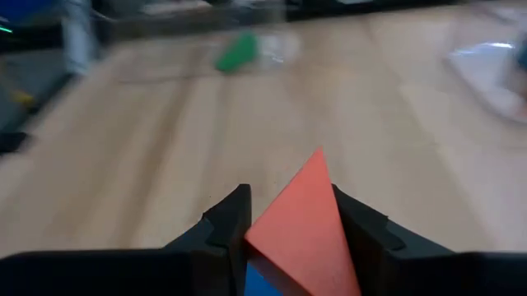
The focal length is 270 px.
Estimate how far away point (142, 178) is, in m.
0.229
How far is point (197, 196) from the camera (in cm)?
20.9
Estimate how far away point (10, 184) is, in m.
0.240
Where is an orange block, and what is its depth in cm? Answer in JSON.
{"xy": [295, 238], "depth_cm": 7.4}
